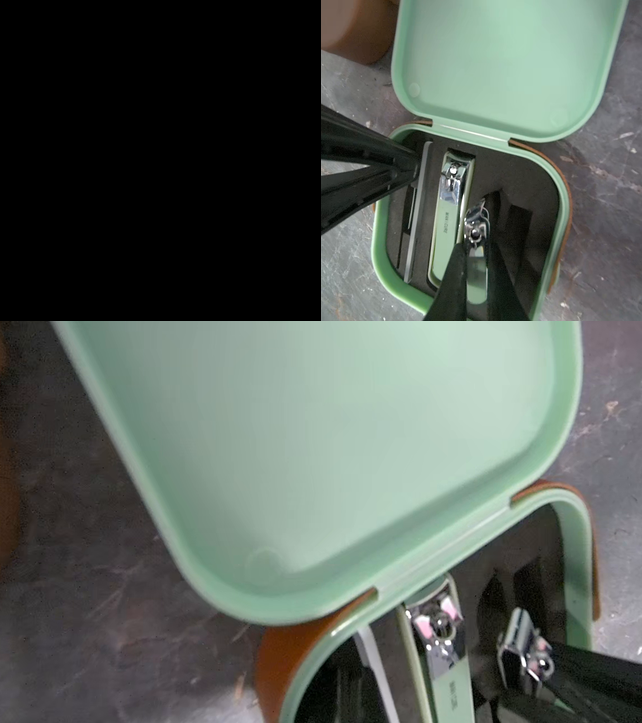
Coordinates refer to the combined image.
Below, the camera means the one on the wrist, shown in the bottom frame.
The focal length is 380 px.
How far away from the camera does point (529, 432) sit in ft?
0.35

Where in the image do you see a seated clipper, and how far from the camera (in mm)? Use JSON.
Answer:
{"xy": [441, 662], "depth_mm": 113}

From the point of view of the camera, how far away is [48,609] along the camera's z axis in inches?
3.08

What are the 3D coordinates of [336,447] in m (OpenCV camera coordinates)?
(0.004, -0.016, 0.082)

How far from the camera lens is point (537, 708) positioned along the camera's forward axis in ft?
0.37

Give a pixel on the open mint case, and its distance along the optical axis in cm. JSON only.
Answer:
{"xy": [327, 356], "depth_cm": 7.6}

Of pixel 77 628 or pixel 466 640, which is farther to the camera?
pixel 466 640

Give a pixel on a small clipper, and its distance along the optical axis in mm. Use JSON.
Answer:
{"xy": [522, 646], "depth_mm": 113}

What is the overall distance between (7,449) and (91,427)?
0.042ft

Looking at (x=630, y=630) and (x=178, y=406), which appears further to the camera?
(x=630, y=630)

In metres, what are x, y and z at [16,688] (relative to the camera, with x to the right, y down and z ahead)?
(-0.059, 0.030, 0.081)

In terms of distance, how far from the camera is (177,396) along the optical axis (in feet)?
0.23

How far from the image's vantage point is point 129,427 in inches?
2.78

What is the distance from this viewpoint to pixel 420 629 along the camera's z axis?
105mm

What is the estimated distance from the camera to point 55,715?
0.09 meters

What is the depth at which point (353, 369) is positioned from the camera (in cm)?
7.8

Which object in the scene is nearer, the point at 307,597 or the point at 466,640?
the point at 307,597

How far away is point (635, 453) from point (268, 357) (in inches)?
6.22

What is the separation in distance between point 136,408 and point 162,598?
3.9 centimetres

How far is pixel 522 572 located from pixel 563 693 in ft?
0.12
